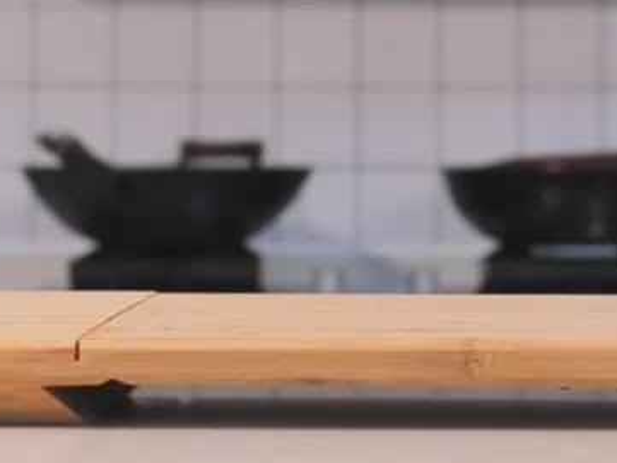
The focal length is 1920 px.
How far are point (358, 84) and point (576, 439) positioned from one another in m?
2.00

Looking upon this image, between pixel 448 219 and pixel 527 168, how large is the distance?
1.46 feet

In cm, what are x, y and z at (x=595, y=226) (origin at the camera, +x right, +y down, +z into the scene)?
(33, -1, 220)

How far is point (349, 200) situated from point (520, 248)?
0.41 metres

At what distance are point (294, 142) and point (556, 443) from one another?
2.01 metres

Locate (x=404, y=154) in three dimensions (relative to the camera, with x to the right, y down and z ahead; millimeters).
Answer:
(131, -105, 2618)

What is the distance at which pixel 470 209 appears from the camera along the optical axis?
227cm

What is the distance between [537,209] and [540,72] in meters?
0.45

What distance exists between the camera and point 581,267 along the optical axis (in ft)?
7.21

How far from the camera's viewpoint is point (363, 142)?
8.58ft

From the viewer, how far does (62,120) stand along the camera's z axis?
263 cm

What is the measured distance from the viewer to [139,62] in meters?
2.62

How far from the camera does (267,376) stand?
2.08ft

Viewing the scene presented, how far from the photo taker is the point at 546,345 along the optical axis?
0.63 m

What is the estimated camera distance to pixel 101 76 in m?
2.62

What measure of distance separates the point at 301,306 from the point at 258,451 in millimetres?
200

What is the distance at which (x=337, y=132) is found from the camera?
8.58ft

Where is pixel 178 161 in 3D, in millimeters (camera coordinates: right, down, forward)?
(-175, -95, 2583)
